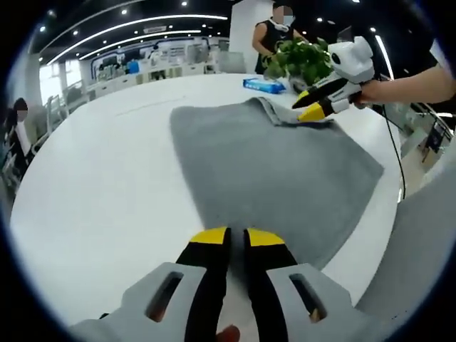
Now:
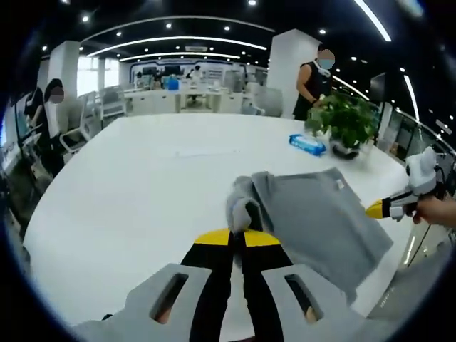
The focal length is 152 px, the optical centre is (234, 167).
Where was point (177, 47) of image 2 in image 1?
[136, 32]
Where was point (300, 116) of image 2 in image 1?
[262, 72]
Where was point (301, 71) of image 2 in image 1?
[256, 30]
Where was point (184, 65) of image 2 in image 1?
[144, 49]
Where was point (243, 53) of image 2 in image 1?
[203, 25]
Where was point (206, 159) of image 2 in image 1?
[149, 108]
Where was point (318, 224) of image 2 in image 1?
[270, 140]
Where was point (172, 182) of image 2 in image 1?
[111, 132]
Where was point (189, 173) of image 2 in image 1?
[129, 121]
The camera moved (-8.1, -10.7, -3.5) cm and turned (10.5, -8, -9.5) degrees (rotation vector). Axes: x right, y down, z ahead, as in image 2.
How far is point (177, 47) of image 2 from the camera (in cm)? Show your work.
Same point in image 1: (136, 32)
Lens distortion: too large to triangulate
Estimated depth: about 402.8 cm
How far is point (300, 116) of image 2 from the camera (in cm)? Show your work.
Same point in image 1: (262, 72)
Lens distortion: too large to triangulate
Estimated depth: about 143.3 cm
